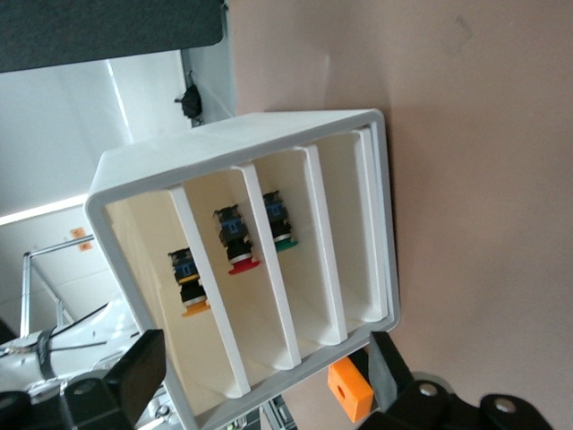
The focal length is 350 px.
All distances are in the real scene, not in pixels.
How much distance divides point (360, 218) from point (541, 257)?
197mm

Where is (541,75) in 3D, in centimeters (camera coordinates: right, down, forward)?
(16.7, -9.5, 22.8)

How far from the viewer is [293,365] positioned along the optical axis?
1.351 ft

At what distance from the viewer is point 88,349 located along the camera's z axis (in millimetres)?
696

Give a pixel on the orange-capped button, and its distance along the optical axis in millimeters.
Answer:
[191, 287], 401 millimeters

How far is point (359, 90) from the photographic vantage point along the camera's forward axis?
394 millimetres

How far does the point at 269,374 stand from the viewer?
416mm

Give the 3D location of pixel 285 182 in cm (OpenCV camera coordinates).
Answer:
(-0.5, -4.5, 43.0)

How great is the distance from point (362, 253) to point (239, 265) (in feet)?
0.520

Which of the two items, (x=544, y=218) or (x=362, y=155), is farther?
(x=362, y=155)

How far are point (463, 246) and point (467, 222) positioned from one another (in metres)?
0.026

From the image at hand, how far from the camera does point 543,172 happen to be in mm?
245

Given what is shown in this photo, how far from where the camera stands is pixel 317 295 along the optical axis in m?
0.455

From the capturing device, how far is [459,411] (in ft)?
0.334

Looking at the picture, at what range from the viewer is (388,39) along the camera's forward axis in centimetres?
33.4

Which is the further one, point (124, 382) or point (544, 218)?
point (544, 218)

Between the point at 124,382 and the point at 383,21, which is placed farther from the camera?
the point at 383,21

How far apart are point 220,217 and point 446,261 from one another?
9.99 inches
